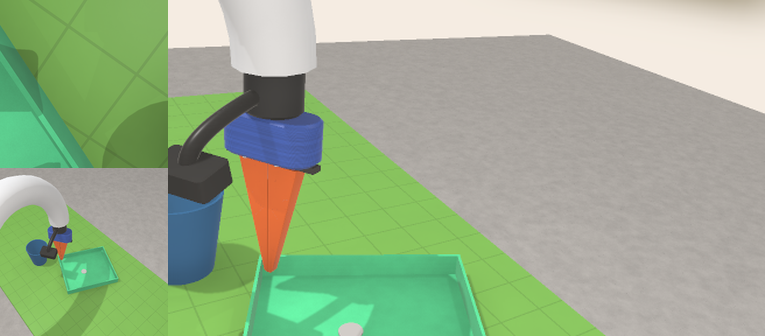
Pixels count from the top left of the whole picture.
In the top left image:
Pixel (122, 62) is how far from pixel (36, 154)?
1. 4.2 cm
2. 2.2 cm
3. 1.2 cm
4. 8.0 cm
4
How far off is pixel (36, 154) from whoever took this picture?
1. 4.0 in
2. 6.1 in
2
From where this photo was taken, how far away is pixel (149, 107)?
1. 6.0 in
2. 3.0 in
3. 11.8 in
1
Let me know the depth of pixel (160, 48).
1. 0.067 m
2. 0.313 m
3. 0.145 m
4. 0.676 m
3
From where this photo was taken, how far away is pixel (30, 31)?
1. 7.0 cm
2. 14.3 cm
2
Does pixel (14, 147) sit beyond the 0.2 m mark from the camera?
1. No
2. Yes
1
